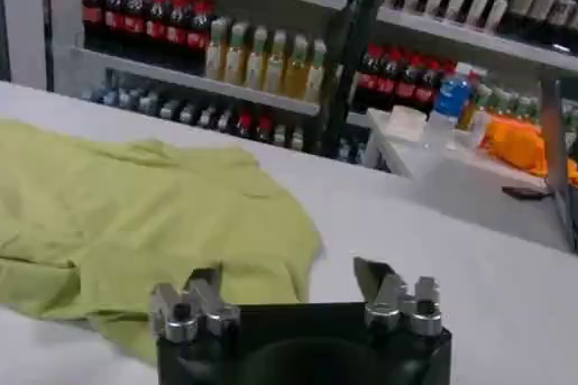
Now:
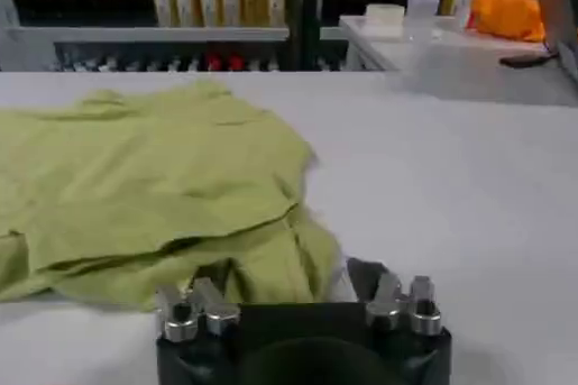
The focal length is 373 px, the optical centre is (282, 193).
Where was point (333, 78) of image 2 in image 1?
[351, 171]
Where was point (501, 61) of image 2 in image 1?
[503, 188]
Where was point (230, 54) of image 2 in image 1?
[261, 114]
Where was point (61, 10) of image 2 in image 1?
[122, 43]
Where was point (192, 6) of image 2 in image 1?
[238, 67]
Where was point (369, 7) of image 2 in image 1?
[395, 107]
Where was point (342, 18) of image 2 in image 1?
[370, 111]
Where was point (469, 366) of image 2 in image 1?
out of view
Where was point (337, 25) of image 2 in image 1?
[364, 114]
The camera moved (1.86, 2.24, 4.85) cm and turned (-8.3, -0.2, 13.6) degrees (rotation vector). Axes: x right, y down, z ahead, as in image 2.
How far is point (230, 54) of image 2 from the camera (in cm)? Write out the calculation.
Same point in image 1: (261, 114)
Lens distortion: small
With the camera's turn undone = (261, 114) rotated by (8.3, 0.2, -13.6) degrees = (236, 63)
Parallax in y = 63 − 54 = 9 px, too small to triangulate
Depth ≈ 131.0 cm
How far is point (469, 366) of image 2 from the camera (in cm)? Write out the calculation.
Same point in image 1: out of view, so can't triangulate
Depth ≈ 18.4 cm
